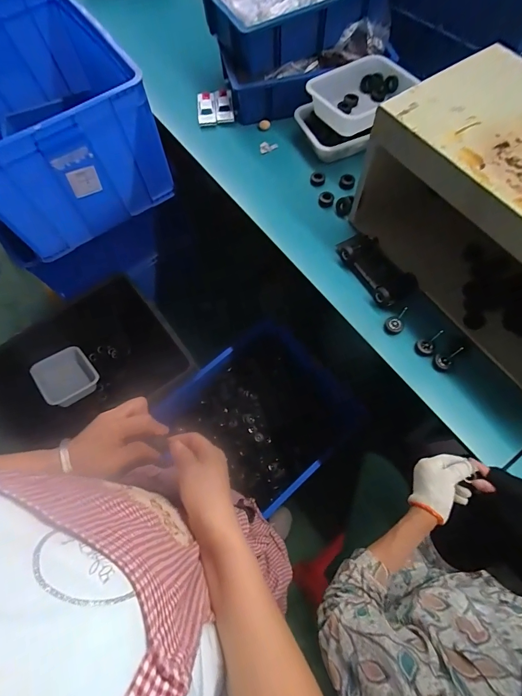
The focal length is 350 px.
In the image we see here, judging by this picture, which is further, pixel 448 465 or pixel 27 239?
pixel 27 239

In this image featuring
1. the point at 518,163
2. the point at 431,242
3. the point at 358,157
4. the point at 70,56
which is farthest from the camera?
the point at 70,56

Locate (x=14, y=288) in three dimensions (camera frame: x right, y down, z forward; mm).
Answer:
(-1171, -280, 1652)

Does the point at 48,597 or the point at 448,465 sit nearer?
the point at 48,597

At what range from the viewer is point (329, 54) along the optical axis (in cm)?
89.2

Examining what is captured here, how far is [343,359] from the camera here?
4.046 feet

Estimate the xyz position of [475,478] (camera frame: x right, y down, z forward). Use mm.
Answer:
(354, 215, 574)

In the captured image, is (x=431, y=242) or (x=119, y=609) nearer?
(x=119, y=609)

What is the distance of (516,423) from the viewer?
661mm

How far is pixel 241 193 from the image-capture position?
897mm

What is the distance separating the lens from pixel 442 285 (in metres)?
0.777

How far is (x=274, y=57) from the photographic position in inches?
33.62

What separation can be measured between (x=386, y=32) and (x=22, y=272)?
1.710m

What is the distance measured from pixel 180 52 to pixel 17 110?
1.722 ft

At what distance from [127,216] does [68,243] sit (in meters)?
0.189

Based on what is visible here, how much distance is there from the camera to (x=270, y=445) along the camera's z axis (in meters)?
1.216

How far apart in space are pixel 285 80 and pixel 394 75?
266mm

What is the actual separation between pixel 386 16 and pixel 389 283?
2.348 ft

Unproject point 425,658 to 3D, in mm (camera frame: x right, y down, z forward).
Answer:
(186, 351, 393)

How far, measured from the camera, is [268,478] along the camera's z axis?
1.224m

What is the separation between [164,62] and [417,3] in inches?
26.18

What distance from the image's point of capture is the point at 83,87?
110.8 cm

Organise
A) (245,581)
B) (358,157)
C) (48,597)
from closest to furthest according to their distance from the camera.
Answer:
(48,597), (245,581), (358,157)
